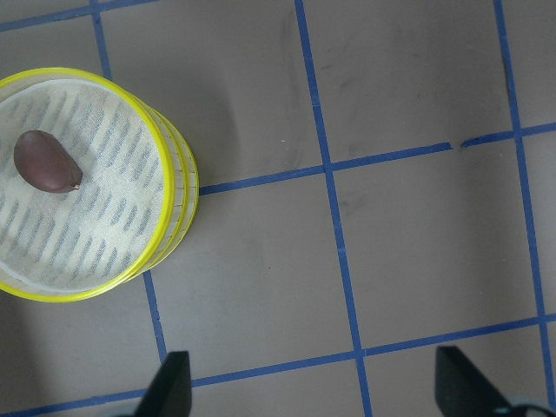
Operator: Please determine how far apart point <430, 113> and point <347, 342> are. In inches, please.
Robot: ~11.9 inches
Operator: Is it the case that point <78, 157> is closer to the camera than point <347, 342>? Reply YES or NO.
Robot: YES
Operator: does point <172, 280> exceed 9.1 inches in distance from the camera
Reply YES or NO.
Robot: YES
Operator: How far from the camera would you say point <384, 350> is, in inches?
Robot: ~19.9 inches
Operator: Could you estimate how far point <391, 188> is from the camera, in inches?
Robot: ~19.4 inches
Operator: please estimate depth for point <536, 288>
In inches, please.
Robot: ~19.8 inches
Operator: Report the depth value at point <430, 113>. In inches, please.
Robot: ~19.2 inches
